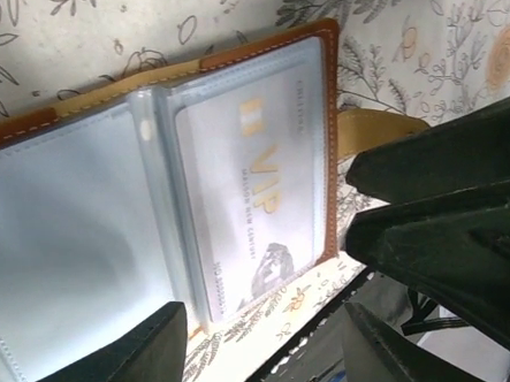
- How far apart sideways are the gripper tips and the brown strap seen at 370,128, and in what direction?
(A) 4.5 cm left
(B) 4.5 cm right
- (B) 4.5 cm right
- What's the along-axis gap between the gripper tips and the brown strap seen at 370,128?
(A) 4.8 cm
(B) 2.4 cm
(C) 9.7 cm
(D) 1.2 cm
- (C) 9.7 cm
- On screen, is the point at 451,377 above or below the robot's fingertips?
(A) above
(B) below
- (B) below
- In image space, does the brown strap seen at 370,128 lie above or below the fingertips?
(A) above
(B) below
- (A) above
